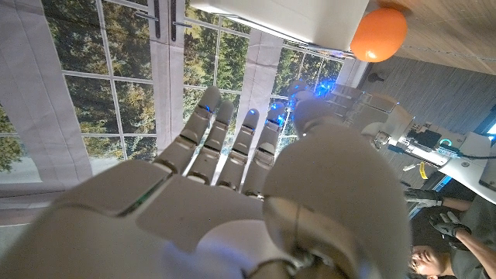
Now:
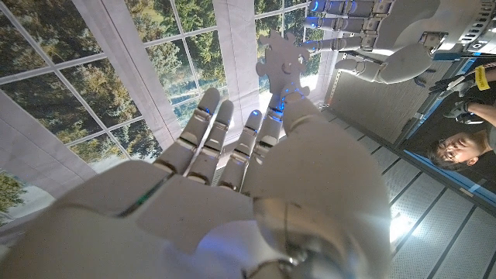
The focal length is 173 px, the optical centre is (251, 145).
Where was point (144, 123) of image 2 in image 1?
[154, 140]
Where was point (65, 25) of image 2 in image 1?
[137, 56]
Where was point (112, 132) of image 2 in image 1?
[125, 138]
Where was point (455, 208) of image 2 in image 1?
out of view
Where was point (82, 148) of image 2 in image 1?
[93, 142]
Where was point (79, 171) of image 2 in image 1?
[77, 160]
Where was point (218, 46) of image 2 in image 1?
[237, 105]
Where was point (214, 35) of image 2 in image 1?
[237, 97]
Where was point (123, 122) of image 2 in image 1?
[138, 133]
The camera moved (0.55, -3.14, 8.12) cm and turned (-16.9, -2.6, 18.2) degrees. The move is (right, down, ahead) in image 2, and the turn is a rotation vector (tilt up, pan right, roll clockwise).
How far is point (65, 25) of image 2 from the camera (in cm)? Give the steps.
Match in image 1: (137, 56)
Lens distortion: small, but non-square pixels can throw off triangulation
Estimated depth ≈ 40.6 cm
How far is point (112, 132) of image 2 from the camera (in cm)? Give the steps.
Match in image 1: (125, 138)
Lens distortion: small
With the camera's turn undone = (125, 138) rotated by (16.9, 2.6, -18.2) degrees = (130, 126)
Disparity in x = 130 − 112 = 18 px
Pixels from centre = 130 − 251 = -121 px
Depth = (focal length × move right − pixels from centre × move ahead) / disparity = (173 × 0.55 − (-121) × 8.12) / 18 = (95.15 − (-982.52)) / 18 = 1077.67 / 18 = 59.9 cm
